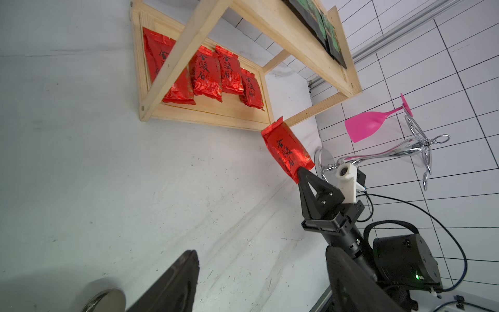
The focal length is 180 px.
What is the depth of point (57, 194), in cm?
17.9
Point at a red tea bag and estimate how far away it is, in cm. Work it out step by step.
Position in the image: (229, 62)
Edge pixels: (226, 49), (233, 93)
Size in pixels = sqrt((233 - 226)**2 + (93 - 49)**2) = 45 px
Actual size ~ 9.5 cm
Depth = focal length * actual size / size in pixels = 180 * 9.5 / 45 = 38.0 cm
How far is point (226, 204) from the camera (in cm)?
32.5
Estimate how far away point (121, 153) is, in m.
0.227
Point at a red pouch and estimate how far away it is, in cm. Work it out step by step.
Position in the image: (288, 152)
Edge pixels: (269, 125), (299, 167)
Size in pixels = sqrt((299 - 269)**2 + (167 - 125)**2) = 52 px
Actual size ~ 8.1 cm
Depth = focal length * actual size / size in pixels = 180 * 8.1 / 52 = 28.0 cm
